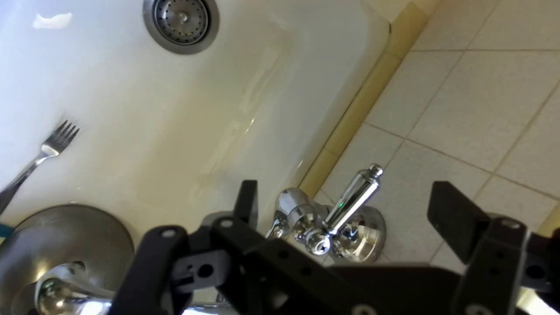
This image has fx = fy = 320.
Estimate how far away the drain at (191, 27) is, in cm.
47.8
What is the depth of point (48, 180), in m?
0.510
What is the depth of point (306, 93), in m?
0.522
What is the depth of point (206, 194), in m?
0.587
